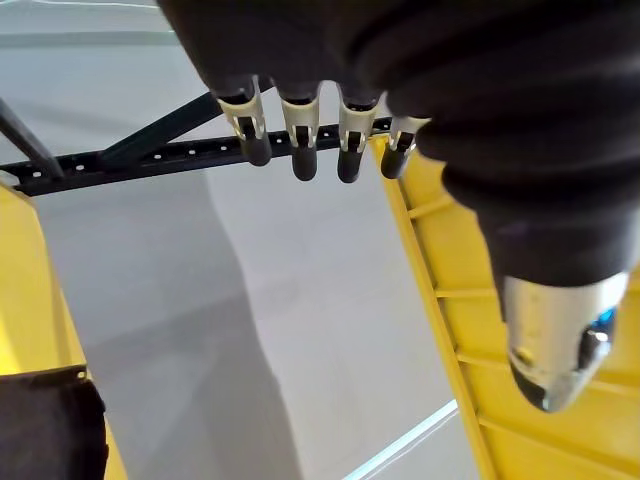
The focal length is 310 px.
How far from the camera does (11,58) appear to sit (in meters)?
0.646

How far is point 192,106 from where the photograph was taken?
45.1 cm

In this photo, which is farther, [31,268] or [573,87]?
[31,268]

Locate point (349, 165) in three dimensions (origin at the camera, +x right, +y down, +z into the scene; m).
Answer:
(0.013, -0.056, 0.187)

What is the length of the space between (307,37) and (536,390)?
0.101 meters

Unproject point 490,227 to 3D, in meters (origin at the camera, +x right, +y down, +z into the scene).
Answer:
(0.034, -0.006, 0.064)

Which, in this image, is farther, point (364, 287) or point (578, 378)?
point (364, 287)

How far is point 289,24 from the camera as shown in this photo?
63 mm

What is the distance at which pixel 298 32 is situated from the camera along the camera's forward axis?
0.209ft

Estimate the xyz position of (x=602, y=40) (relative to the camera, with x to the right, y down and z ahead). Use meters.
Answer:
(0.035, -0.027, 0.039)

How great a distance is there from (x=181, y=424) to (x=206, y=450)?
0.083m

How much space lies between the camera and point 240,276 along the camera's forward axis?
79.5cm

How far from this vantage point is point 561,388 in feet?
0.251

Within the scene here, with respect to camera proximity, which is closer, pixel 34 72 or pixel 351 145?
pixel 351 145

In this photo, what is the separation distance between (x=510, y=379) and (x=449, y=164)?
23.1cm

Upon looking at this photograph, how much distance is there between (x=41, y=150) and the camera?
388 millimetres

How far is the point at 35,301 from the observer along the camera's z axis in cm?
33.4

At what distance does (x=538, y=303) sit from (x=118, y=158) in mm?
564

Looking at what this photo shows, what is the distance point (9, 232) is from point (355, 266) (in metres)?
0.752

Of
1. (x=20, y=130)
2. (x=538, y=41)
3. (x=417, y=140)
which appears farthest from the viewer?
(x=20, y=130)

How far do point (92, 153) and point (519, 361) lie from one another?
598 mm

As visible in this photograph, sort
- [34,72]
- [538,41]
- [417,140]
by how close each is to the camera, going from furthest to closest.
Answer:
[34,72]
[417,140]
[538,41]

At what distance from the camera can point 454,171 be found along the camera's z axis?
0.064 m
